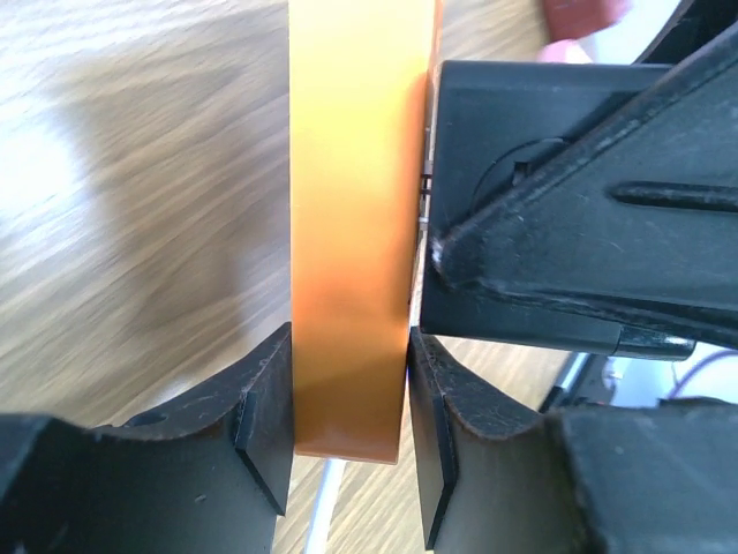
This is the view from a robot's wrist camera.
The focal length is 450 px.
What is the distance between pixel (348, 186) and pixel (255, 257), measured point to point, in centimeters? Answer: roughly 10.6 cm
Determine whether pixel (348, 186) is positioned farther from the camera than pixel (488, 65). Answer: yep
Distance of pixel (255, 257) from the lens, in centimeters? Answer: roughly 20.2 cm
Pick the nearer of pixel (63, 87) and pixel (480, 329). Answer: pixel (480, 329)
